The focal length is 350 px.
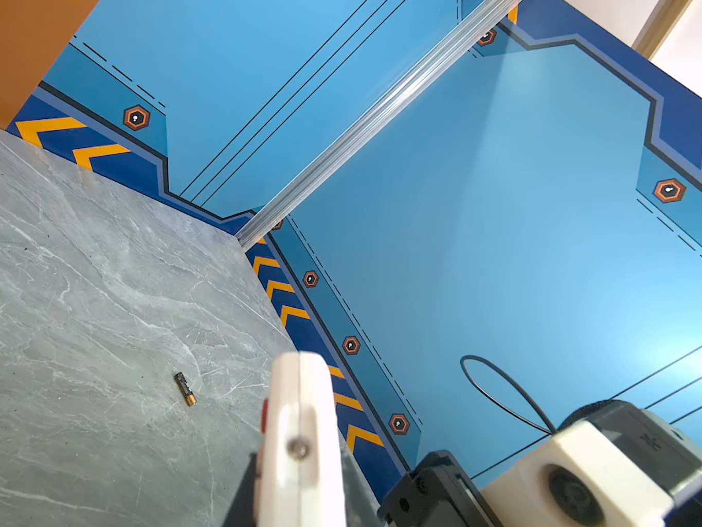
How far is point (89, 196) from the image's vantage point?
49.3cm

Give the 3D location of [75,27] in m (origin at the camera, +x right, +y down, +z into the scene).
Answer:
(-0.363, -0.292, 0.415)

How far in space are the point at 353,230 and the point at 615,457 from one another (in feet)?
2.64

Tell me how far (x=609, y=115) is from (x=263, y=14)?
709 mm

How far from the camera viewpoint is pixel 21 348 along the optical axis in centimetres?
28.0

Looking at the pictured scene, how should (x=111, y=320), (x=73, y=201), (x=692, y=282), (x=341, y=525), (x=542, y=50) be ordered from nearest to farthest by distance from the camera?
1. (x=341, y=525)
2. (x=111, y=320)
3. (x=73, y=201)
4. (x=692, y=282)
5. (x=542, y=50)

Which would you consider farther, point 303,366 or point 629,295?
point 629,295

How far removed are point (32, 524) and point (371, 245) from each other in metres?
0.77

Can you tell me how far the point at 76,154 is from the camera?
1.728ft

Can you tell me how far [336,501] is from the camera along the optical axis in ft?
0.20

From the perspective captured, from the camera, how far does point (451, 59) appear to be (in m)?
0.91

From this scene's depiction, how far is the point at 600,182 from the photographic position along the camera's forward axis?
0.78 metres

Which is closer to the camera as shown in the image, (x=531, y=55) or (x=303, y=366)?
(x=303, y=366)

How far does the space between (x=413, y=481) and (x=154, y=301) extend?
1.442 ft

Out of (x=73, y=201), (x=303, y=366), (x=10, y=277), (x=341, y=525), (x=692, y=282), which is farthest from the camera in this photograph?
(x=692, y=282)

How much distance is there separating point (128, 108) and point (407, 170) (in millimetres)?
625

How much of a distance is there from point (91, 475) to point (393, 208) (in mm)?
772

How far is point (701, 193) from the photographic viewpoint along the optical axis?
2.409 feet

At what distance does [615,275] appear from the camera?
0.75m

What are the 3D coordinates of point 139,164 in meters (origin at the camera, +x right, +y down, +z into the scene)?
(-0.409, -0.178, 0.620)

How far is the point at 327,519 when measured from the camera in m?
0.06

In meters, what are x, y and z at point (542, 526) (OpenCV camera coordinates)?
(0.077, 0.101, 0.153)

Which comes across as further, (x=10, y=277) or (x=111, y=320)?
(x=111, y=320)
